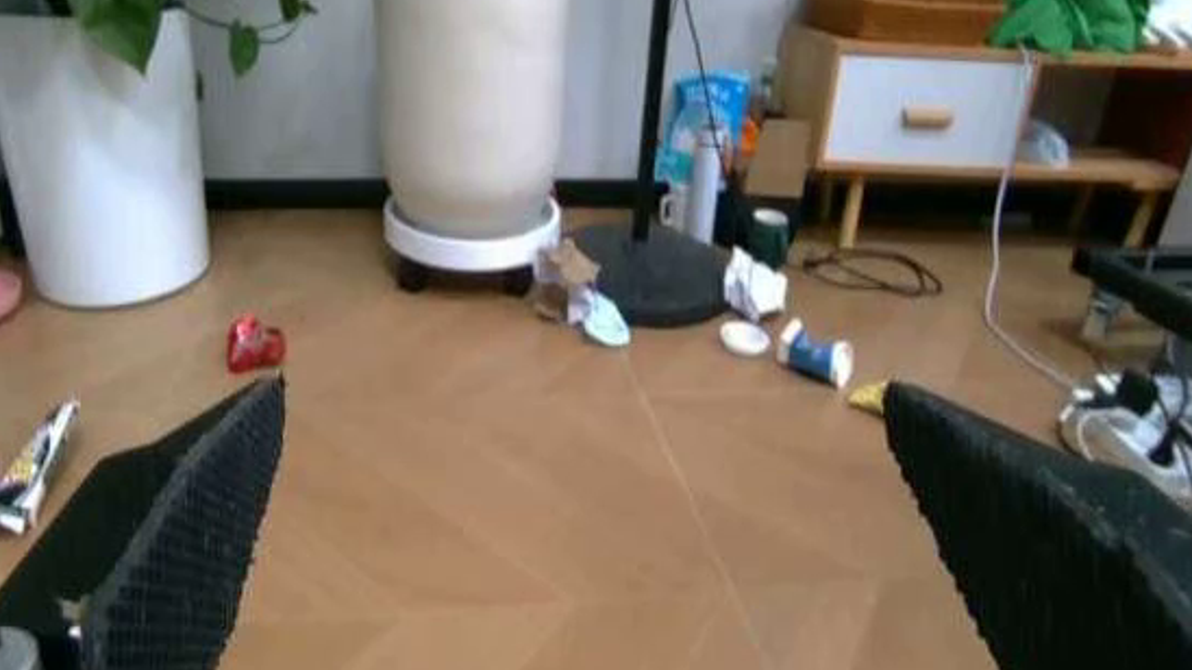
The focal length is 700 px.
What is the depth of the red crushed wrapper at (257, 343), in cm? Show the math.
Real size ≈ 10.8 cm
Edges: (227, 343), (286, 343)
Apparent size = 286 - 227 = 59 px
Depth = focal length × real size / apparent size = 700 × 10.8 / 59 = 128.1 cm
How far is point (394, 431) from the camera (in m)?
1.114
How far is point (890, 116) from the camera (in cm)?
164.7
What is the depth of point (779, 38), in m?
1.880
